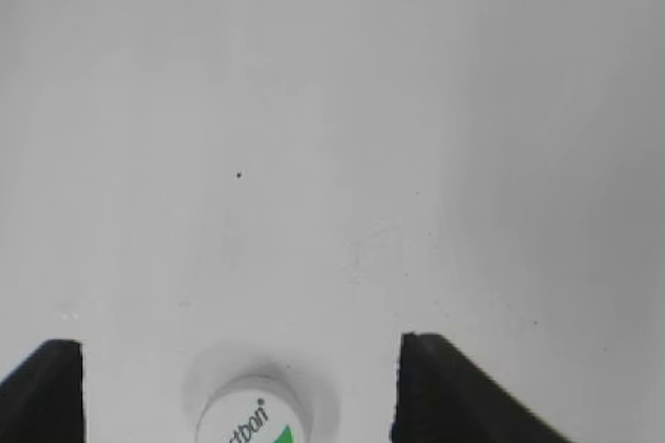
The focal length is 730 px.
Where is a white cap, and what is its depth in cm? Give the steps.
Pixel: (251, 433)
Endpoints: (197, 438), (306, 438)
Span in the image = 306 - 197 = 109 px
Real span ≈ 2.9 cm
Depth = focal length · real span / span in the image = 730 · 2.9 / 109 = 19.4 cm
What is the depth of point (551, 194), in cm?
19.6
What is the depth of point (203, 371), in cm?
20.9
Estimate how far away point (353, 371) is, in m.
0.203
